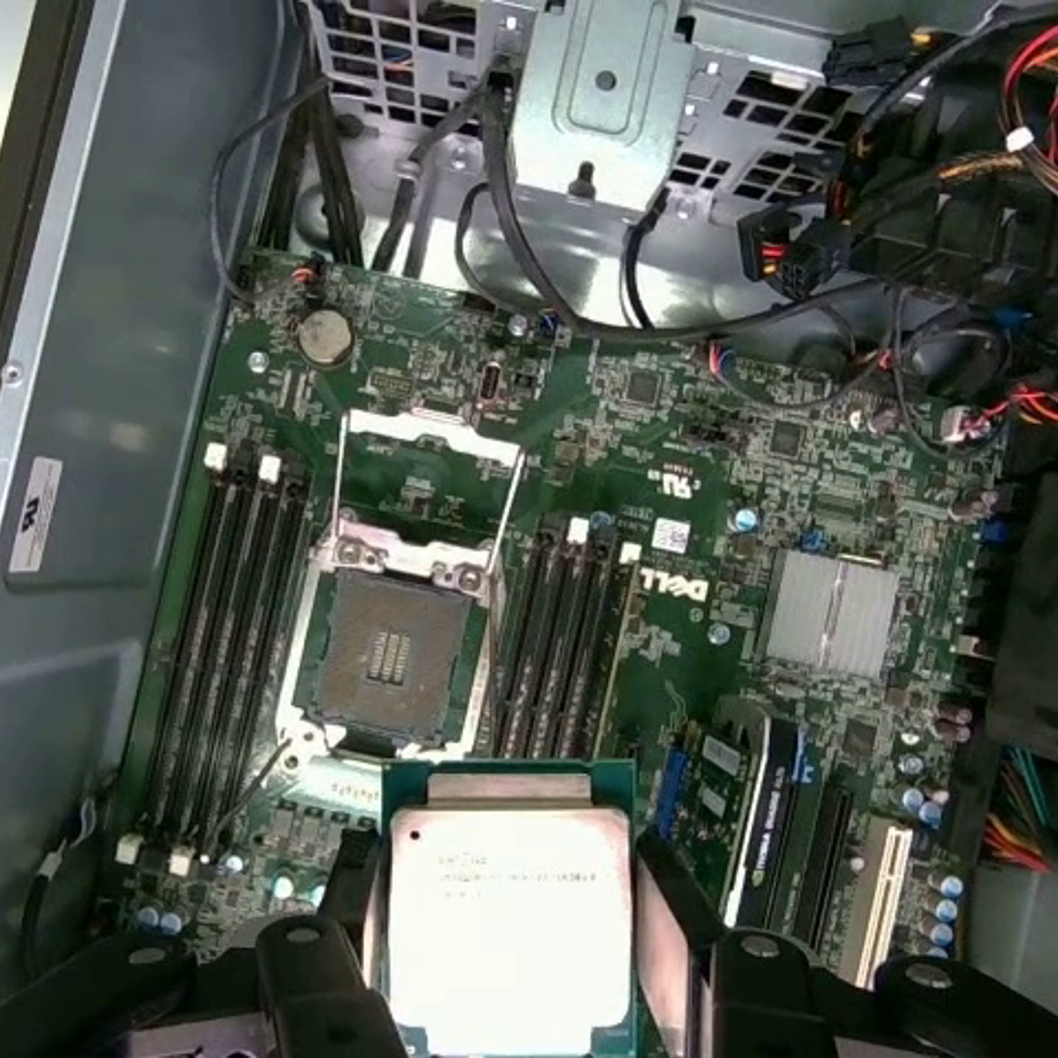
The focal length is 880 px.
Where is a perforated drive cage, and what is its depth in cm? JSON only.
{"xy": [404, 56], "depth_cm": 29.8}
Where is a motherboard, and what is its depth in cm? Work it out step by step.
Position in the image: (477, 530)
Endpoints: (165, 588), (953, 753)
Apparent span = sqrt((953 - 165)**2 + (753 - 588)**2) = 805 px
Physical span ~ 30.7 cm
Distance = focal length * physical span / apparent span = 880 * 30.7 / 805 = 33.6 cm
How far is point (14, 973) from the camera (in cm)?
27.2
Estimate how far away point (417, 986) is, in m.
0.146
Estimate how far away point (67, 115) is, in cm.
18.4
